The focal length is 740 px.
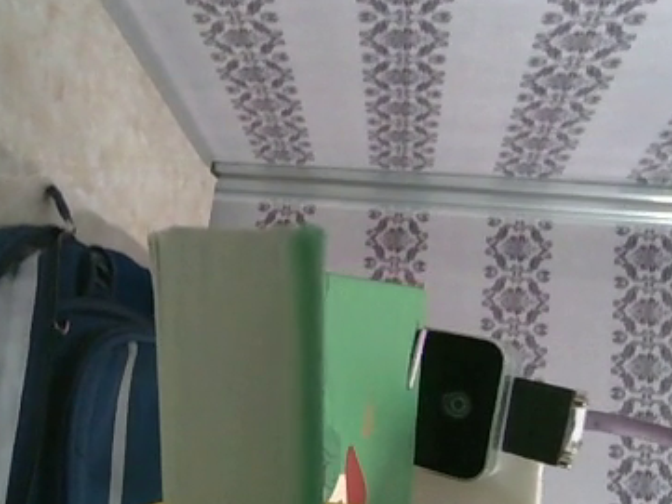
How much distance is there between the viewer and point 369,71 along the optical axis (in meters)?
0.653

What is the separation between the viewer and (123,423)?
0.379 metres

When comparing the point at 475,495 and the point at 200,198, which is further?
the point at 200,198

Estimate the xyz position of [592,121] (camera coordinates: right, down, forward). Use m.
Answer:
(0.233, -0.119, 0.710)

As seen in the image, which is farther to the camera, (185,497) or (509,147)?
(509,147)

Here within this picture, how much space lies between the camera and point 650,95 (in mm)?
658

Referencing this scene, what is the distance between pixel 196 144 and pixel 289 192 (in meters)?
0.143

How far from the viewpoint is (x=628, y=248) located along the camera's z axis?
2.753 ft

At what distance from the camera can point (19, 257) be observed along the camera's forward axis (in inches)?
12.09

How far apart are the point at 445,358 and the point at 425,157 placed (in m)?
0.602

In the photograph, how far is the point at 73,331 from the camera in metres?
0.356

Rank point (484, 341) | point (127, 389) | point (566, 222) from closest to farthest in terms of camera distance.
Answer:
point (484, 341) → point (127, 389) → point (566, 222)

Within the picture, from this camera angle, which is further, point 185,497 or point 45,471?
point 45,471

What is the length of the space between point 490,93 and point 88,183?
1.203 feet

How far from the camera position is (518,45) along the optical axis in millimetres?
599

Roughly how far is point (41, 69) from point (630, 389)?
2.156ft

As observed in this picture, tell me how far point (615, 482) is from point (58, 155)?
62.9cm

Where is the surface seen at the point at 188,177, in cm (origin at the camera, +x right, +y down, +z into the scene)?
(-14.7, -7.4, 72.3)

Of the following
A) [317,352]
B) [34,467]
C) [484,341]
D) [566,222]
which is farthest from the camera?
[566,222]

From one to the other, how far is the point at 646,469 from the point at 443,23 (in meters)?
0.493

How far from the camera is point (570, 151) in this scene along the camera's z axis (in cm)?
77.4

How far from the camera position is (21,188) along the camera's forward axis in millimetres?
406

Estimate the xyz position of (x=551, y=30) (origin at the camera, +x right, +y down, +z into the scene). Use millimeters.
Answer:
(160, -165, 577)
